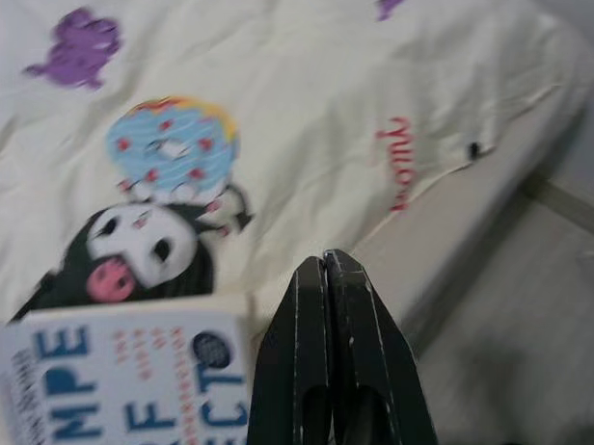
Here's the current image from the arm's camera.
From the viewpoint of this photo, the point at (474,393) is 81.9 cm away.
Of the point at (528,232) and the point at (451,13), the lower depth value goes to the point at (451,13).
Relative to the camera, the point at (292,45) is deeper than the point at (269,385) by 37.0 cm.
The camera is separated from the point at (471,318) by 84.2 cm.
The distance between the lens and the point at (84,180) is 39.8 cm.
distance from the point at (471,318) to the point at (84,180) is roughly 76.9 cm
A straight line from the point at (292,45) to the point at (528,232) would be 70.3 cm long.
